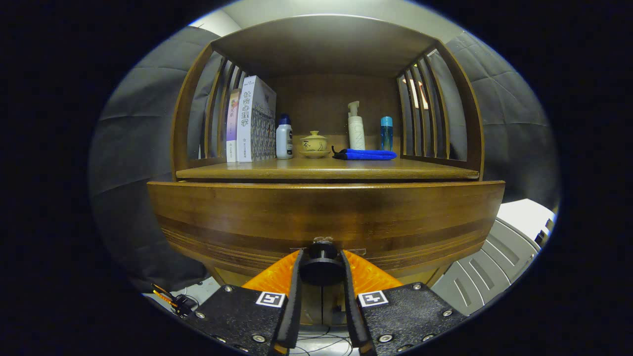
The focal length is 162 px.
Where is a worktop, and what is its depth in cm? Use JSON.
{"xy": [326, 170], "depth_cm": 18.6}
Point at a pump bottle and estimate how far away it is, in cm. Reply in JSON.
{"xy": [355, 128], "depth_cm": 41.9}
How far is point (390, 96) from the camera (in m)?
0.46
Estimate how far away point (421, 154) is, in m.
0.37
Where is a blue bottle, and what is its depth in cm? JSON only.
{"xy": [386, 132], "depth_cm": 40.6}
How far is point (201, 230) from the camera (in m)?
0.15
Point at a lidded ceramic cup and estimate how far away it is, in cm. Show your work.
Pixel: (315, 143)
Endpoints: (301, 145), (327, 145)
Apparent size = 327 - 301 = 26 px
Real size ≈ 6.7 cm
Distance = focal length * real size / apparent size = 162 * 6.7 / 26 = 41.7 cm
